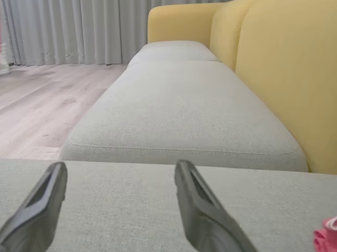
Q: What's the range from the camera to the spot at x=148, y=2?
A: 3.40 m
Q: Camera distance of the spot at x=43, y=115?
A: 1.73 m
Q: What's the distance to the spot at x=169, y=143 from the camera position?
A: 0.61 m
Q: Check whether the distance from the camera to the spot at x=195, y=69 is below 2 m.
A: yes
